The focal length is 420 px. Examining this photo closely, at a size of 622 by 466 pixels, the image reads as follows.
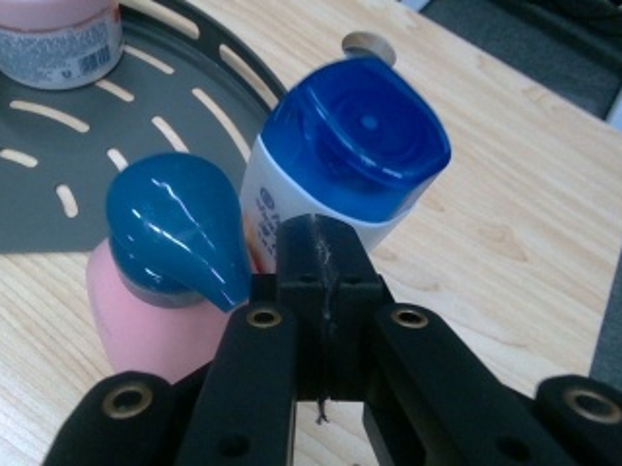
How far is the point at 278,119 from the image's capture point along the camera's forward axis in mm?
123

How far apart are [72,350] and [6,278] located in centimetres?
5.7

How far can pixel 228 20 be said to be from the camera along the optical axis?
353 mm

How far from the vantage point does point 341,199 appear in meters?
0.116

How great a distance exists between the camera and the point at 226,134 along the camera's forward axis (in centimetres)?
29.8

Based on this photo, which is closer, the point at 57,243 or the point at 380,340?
the point at 380,340

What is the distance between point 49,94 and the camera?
275mm

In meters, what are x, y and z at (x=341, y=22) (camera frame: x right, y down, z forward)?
(0.027, -0.191, 0.386)

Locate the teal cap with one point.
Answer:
[175, 226]

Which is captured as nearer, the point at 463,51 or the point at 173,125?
the point at 173,125

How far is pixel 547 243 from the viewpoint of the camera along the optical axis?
32.8cm

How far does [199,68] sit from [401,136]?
257 millimetres

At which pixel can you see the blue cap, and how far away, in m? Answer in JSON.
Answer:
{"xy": [356, 136], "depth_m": 0.104}

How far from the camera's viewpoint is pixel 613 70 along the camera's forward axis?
1.796m

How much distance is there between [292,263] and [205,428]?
42 mm

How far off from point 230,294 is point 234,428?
72mm

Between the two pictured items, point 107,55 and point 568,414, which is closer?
point 568,414

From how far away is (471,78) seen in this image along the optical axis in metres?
0.393

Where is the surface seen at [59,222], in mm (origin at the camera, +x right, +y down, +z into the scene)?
(-150, -6, 238)
